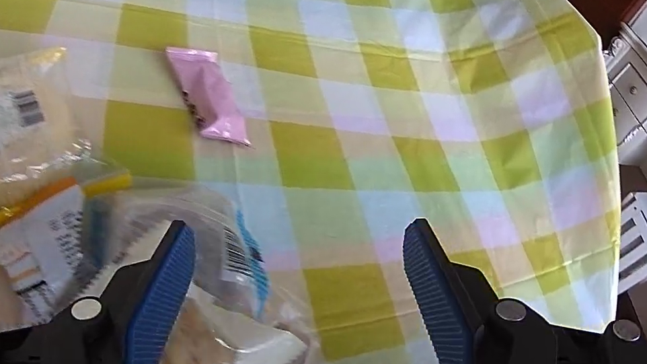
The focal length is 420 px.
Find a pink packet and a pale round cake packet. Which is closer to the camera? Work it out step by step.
Pink packet: at (207, 95), depth: about 25.8 cm
Pale round cake packet: at (7, 124), depth: about 16.0 cm
Compare the depths: 16.0 < 25.8
Closer: pale round cake packet
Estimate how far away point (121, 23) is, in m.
0.30
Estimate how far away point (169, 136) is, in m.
0.25
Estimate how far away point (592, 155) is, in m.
0.35
